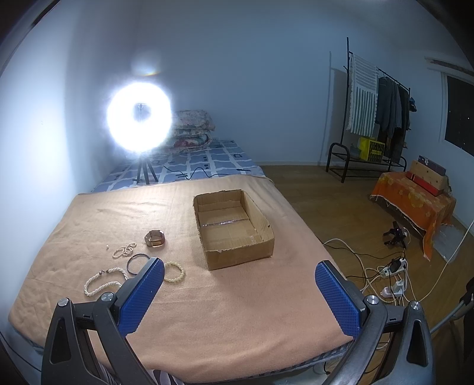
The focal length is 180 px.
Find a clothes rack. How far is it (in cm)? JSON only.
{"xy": [356, 173], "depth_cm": 200.3}
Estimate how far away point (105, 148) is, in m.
0.96
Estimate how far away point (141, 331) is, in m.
0.26
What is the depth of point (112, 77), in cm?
85.8
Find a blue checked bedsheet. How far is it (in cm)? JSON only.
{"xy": [222, 158], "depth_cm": 123.3}
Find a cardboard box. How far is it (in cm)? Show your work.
Pixel: (236, 234)
Edge pixels: (199, 234), (266, 218)
Span in pixels = √((266 − 199)² + (234 − 218)²) = 69 px
True span ≈ 19.1 cm
Distance from the camera = focal length × true span / span in pixels = 180 × 19.1 / 69 = 49.8 cm
